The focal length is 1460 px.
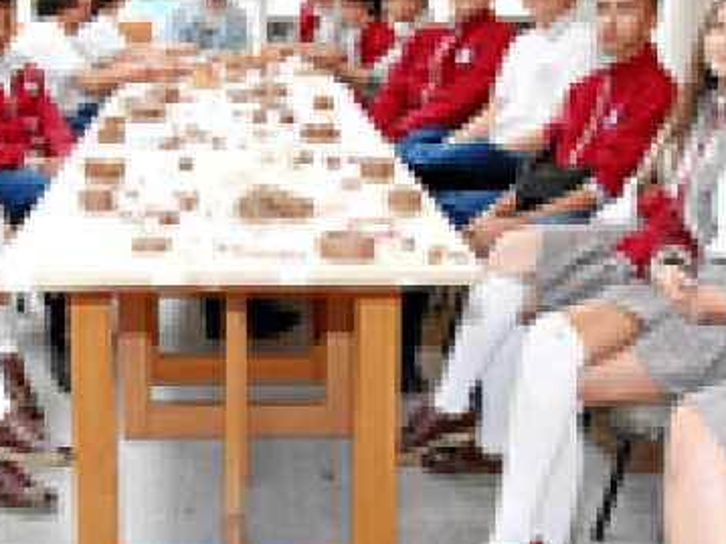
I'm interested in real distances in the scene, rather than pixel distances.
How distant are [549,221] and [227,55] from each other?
3.26 m

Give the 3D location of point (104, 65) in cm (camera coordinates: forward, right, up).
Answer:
(594, -106, 84)

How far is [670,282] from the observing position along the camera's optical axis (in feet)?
8.18

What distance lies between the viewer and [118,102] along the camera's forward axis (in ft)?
14.8

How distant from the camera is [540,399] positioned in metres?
2.39

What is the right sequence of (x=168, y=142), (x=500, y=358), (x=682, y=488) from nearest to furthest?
(x=682, y=488)
(x=500, y=358)
(x=168, y=142)

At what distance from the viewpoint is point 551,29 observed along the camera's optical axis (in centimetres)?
443

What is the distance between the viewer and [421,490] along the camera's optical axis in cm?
314

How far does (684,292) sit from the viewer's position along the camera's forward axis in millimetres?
2468

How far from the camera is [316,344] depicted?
13.0 feet

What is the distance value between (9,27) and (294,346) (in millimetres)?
1210

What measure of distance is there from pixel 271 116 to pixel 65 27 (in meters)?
1.53

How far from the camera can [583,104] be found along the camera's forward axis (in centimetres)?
366

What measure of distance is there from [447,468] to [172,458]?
63 cm

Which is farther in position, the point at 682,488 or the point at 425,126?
the point at 425,126

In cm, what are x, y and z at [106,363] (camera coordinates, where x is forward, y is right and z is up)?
(238, -42, -15)

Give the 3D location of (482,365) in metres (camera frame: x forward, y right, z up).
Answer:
(3.08, 0.25, -0.20)

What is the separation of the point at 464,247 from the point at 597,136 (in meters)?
1.34

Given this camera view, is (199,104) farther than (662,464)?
Yes

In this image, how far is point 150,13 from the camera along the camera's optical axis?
9008 millimetres

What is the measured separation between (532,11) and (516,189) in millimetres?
979

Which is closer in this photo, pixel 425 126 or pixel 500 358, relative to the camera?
pixel 500 358

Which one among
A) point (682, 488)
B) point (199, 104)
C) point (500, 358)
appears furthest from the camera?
point (199, 104)
